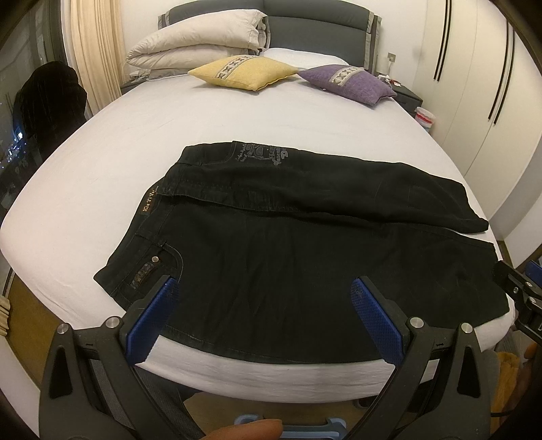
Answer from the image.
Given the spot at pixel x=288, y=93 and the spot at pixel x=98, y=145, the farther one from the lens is the spot at pixel x=288, y=93.
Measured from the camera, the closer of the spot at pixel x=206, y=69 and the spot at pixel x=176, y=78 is the spot at pixel x=206, y=69.
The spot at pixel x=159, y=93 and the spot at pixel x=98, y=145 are 512 millimeters apart.
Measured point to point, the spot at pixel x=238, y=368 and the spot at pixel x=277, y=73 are 1022 millimeters apart.
